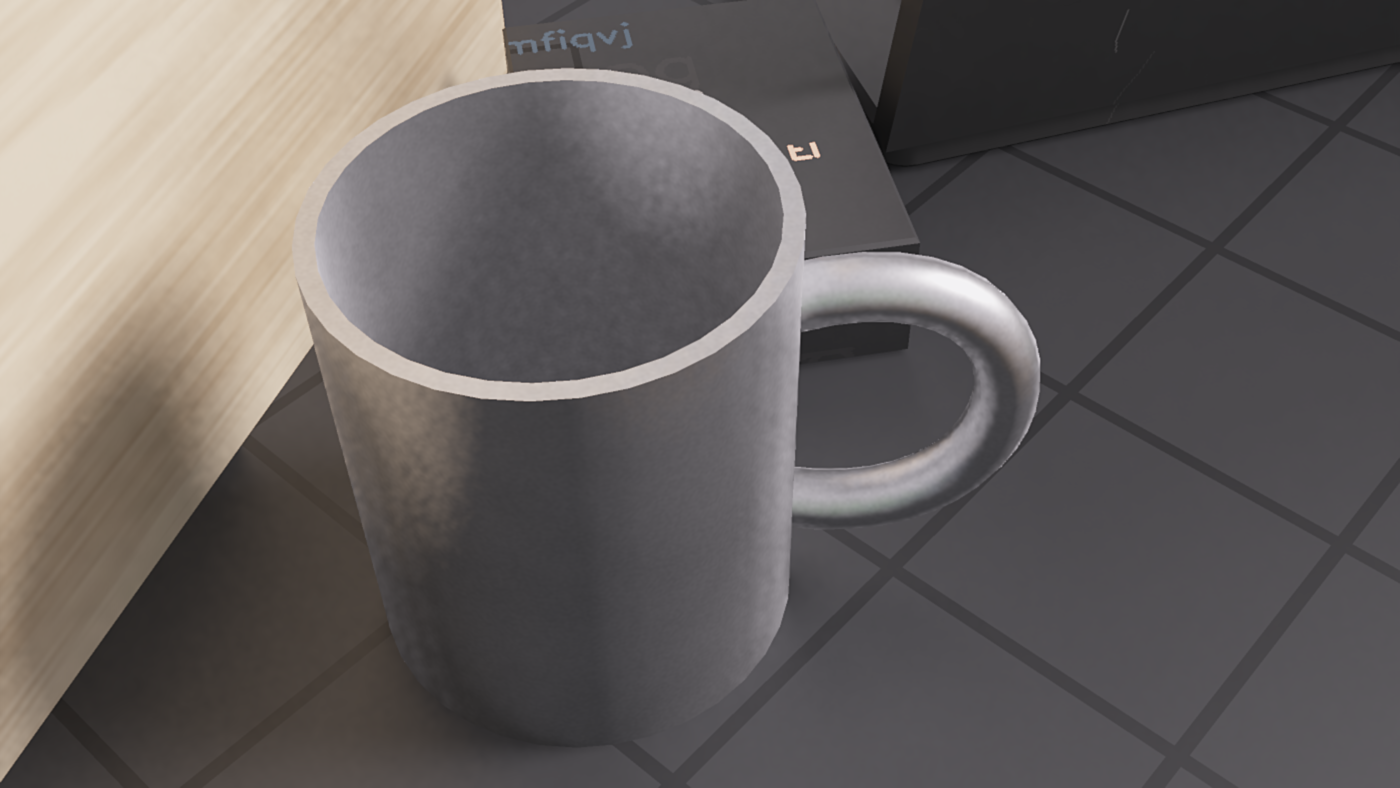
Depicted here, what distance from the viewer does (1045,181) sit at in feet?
1.128

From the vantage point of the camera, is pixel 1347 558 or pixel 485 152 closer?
pixel 485 152

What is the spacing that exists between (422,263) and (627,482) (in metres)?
0.065

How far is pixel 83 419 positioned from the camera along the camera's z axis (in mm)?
244

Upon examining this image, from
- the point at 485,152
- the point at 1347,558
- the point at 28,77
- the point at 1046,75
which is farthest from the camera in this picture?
the point at 1046,75

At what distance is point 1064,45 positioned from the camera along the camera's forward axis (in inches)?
12.82

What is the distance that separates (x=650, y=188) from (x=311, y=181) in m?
0.082

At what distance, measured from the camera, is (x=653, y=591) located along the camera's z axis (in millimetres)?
222

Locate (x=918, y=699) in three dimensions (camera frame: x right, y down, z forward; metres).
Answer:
(0.035, 0.049, 0.253)

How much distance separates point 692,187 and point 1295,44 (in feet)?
0.588

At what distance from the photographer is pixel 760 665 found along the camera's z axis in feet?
0.845

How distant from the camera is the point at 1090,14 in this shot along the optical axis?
31.9 centimetres

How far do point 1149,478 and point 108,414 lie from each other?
18.0cm

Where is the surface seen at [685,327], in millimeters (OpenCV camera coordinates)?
(-2, -11, 266)

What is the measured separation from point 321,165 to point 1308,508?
0.193 meters

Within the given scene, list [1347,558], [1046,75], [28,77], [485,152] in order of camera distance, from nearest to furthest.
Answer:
1. [28,77]
2. [485,152]
3. [1347,558]
4. [1046,75]

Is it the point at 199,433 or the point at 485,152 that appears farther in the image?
the point at 199,433

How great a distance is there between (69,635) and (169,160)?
79mm

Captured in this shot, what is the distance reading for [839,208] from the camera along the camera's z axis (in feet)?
0.962

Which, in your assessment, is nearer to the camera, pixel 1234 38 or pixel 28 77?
pixel 28 77

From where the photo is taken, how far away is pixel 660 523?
21.2cm

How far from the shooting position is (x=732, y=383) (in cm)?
20.2

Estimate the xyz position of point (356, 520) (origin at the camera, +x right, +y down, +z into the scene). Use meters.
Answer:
(-0.061, 0.023, 0.280)
